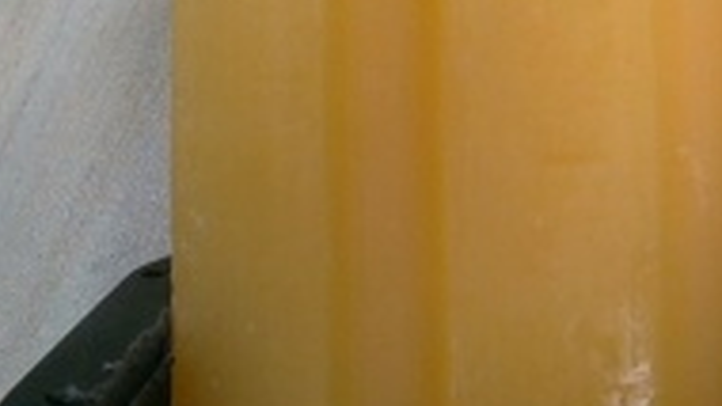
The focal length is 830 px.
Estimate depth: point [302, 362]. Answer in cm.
About 7.2 cm from the camera.
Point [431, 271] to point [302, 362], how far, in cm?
1.4 cm
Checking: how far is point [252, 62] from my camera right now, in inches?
2.9 in from the camera.
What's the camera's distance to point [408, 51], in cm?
The camera is 7.3 cm from point [408, 51].
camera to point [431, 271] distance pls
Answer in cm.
7.1 cm, roughly.
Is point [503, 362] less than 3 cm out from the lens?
Nope
